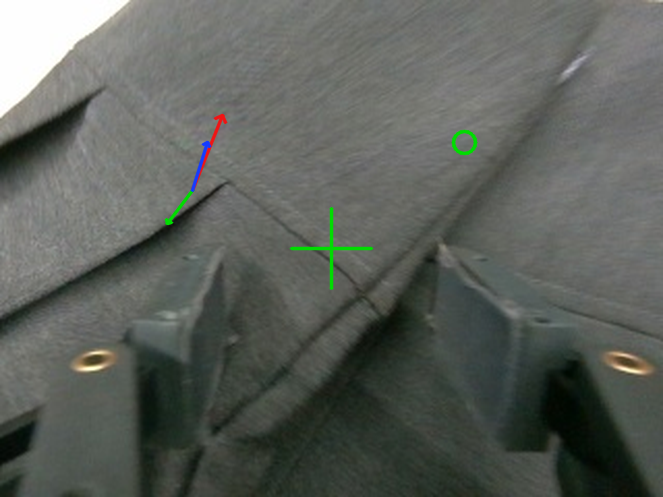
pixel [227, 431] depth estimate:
9.6 cm
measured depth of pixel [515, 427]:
7.2 cm
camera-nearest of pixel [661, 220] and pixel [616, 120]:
Pixel [661, 220]
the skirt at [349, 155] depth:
14.7 cm
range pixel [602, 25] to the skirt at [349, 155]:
10.2 cm
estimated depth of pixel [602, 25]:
16.5 cm
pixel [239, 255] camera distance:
13.3 cm
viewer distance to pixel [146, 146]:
16.3 cm
